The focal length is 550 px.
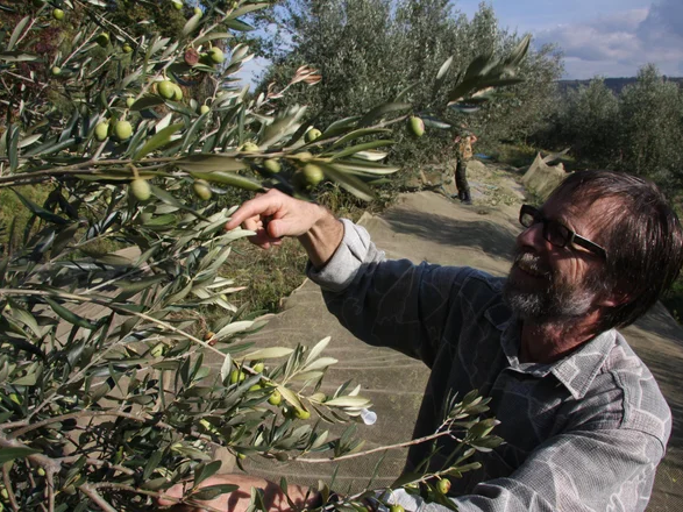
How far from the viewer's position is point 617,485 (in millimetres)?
1319

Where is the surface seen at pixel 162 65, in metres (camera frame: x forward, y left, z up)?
(1.24, 0.40, 0.43)

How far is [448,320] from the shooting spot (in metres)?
1.98

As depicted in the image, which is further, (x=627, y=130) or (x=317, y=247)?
(x=627, y=130)

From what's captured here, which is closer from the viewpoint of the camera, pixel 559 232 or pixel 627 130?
pixel 559 232

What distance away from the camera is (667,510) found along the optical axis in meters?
3.41

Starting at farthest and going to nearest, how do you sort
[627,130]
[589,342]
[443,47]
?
1. [627,130]
2. [443,47]
3. [589,342]

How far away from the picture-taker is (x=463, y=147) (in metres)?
12.9

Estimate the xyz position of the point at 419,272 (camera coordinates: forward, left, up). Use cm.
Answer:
(206, -29, -6)

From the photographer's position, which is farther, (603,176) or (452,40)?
(452,40)

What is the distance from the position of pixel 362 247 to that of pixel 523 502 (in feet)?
3.31

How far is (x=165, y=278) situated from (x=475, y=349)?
1176mm

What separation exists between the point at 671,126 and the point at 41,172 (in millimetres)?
23110

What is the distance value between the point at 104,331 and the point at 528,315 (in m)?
1.23

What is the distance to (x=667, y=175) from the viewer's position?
1780cm

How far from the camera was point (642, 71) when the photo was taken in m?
21.7

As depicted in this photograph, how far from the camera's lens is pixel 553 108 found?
27970mm

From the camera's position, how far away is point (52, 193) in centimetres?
96

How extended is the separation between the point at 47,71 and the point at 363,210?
828cm

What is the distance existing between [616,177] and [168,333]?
4.99 feet

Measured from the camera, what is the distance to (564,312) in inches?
65.9

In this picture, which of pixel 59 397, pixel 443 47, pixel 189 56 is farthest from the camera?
pixel 443 47

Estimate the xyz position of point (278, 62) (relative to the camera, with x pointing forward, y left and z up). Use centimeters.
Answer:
(1104, 126, 390)
